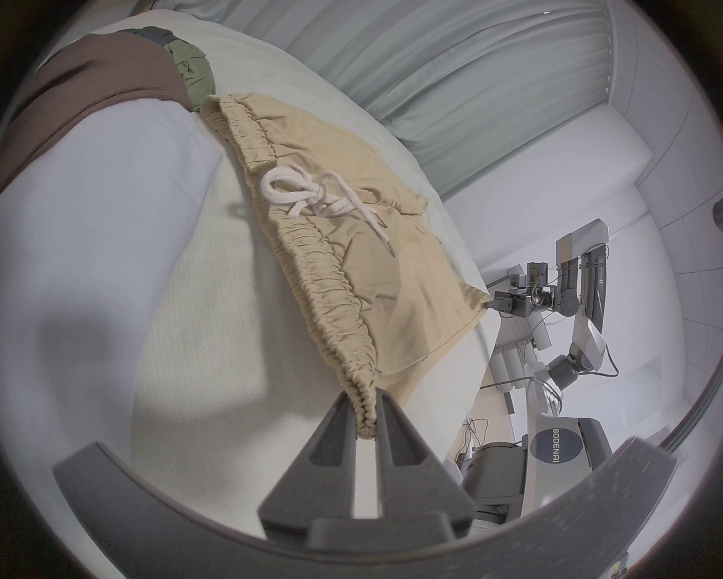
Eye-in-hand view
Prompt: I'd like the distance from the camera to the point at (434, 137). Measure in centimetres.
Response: 124.9

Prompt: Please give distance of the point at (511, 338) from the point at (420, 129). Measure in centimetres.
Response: 260.5

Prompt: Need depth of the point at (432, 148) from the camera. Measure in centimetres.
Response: 136.5

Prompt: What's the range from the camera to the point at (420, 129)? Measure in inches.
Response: 45.9

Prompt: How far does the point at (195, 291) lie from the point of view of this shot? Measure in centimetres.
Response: 8.8

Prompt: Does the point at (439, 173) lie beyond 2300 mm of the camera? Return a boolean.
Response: false

